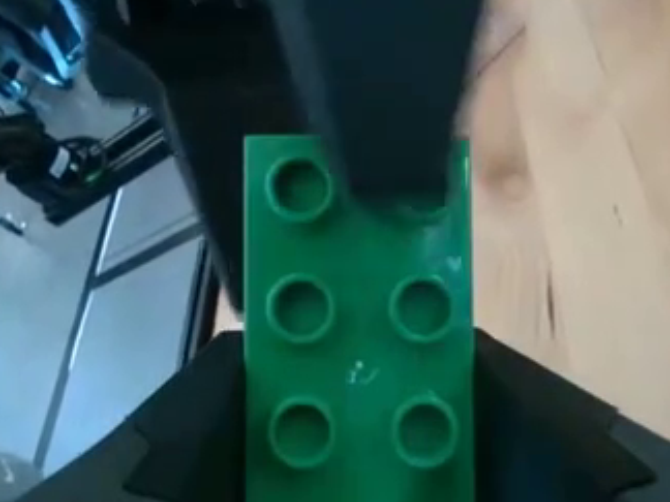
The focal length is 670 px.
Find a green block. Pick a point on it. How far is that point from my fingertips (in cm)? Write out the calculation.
Where the fingertips would meet: pixel (357, 356), depth ≈ 10.9 cm
Green block: pixel (358, 271), depth ≈ 9.1 cm
Ahead = object depth − fingertip depth = 9.1 − 10.9 = -1.8 cm
Right of the fingertips ≈ -0.1 cm
Down from the fingertips ≈ -1.5 cm
Distance = √(ahead² + right² + down²) = √((-1.8)² + (-0.1)² + (-1.5)²) = 2.3 cm
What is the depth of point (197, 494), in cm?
6.2
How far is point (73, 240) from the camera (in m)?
2.716
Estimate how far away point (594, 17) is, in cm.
36.6
